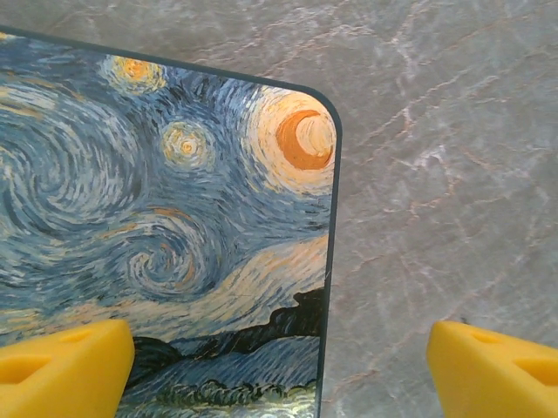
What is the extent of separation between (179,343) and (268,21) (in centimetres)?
17.1

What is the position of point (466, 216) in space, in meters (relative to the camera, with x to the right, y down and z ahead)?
(0.120, 0.004, 0.214)

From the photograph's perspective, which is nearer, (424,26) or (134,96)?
(134,96)

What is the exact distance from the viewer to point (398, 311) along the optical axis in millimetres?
198

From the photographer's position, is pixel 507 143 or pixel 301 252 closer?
pixel 301 252

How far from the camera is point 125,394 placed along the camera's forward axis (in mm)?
97

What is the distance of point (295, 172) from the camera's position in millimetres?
109

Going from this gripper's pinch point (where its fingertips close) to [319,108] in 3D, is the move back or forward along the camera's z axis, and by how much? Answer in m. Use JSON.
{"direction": "forward", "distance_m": 0.017}

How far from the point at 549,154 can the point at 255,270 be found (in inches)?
9.41

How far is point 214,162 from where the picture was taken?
10.3 cm

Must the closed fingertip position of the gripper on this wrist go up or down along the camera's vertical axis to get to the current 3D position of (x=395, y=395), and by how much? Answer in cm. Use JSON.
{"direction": "down", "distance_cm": 7.2}

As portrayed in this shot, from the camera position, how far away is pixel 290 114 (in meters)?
0.109

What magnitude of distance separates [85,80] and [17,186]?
0.034 meters

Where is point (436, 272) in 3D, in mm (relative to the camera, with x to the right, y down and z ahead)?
(98, 38, 206)

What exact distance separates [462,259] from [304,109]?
16.0 cm

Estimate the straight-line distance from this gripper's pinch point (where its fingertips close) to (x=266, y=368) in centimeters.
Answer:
2.2

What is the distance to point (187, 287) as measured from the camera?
102 millimetres

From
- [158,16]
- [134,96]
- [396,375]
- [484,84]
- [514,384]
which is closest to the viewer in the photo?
[514,384]

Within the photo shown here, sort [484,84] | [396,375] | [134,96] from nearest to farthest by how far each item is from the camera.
[134,96]
[396,375]
[484,84]

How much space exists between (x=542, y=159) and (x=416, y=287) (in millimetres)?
131

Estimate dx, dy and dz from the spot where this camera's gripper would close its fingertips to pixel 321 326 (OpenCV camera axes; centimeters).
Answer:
(1.4, 0.4, 2.0)

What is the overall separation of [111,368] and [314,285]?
6.2 cm

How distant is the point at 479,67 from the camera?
0.223 meters

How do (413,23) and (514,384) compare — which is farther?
(413,23)

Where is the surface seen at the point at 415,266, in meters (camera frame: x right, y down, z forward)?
(0.083, 0.034, 0.202)

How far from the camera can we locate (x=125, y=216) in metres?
0.096

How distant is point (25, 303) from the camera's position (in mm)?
88
